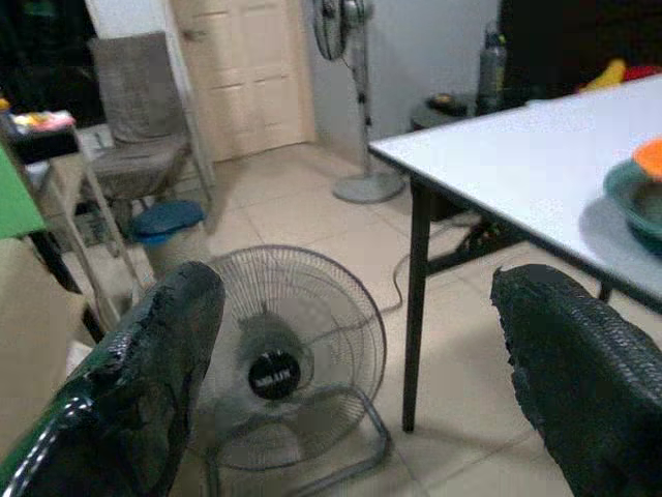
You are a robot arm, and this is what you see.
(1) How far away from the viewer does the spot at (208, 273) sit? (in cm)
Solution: approx. 9.4 cm
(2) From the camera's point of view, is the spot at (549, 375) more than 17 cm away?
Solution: no
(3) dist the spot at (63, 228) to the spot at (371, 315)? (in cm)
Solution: approx. 66.9 cm
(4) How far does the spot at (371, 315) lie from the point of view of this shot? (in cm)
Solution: approx. 81.0 cm
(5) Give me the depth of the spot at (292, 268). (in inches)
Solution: approx. 30.9 in
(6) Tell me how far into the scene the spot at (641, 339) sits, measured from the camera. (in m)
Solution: approx. 0.066 m
